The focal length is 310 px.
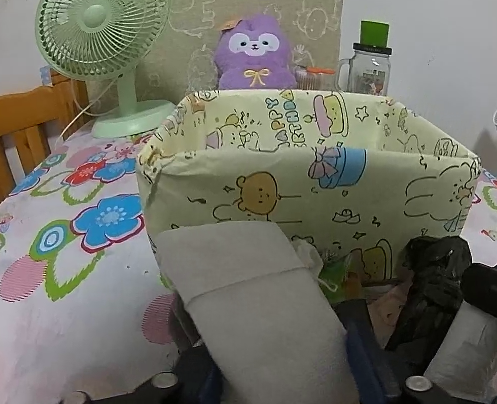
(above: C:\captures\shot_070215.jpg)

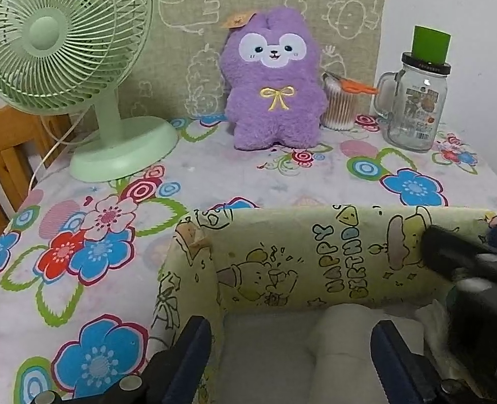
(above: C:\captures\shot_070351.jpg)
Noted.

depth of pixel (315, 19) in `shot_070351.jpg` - 44.0 centimeters
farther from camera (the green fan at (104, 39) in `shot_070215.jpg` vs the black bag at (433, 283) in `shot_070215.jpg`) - the green fan
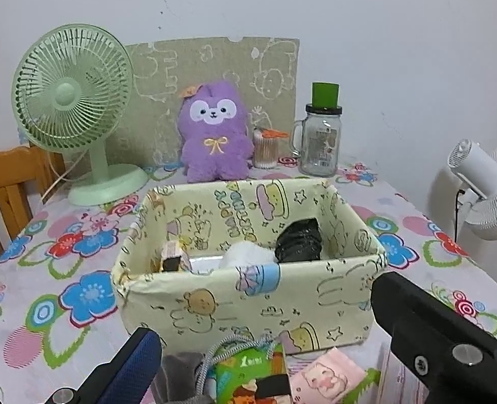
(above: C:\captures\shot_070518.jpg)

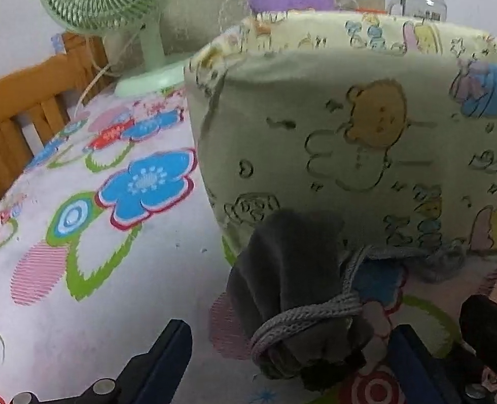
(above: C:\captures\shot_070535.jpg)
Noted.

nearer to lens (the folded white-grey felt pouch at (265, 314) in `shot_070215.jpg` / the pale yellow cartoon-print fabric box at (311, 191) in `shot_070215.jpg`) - the folded white-grey felt pouch
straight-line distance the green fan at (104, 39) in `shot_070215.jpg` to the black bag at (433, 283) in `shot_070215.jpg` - 49.2 centimeters
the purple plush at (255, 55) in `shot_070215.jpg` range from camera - 51.8 centimeters
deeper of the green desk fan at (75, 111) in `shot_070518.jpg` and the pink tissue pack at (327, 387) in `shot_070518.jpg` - the green desk fan
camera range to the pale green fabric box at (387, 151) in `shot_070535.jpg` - 9.9 centimeters
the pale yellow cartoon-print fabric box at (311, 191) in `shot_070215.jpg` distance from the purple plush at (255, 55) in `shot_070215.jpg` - 44.7 centimeters
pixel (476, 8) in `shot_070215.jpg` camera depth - 51.6 centimeters
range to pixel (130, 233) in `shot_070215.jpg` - 26.7 centimeters
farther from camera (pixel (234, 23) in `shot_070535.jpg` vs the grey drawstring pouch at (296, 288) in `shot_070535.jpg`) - pixel (234, 23) in `shot_070535.jpg`
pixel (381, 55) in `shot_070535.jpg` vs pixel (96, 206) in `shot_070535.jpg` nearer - pixel (381, 55) in `shot_070535.jpg`
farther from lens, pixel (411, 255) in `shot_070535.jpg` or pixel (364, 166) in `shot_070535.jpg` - pixel (411, 255) in `shot_070535.jpg`
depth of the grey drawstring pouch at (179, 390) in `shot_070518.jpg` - 17.2 centimeters
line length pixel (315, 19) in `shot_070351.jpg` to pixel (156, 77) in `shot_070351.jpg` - 27.8 centimeters
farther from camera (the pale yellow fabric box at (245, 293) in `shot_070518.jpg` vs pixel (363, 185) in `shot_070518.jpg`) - pixel (363, 185) in `shot_070518.jpg`
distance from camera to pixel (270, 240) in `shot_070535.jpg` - 10.0 centimeters
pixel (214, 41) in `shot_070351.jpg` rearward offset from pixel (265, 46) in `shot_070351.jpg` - 7.2 centimeters
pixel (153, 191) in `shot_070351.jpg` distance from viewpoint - 36.4 centimeters
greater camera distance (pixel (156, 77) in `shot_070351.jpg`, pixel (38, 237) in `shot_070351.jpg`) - pixel (156, 77) in `shot_070351.jpg`
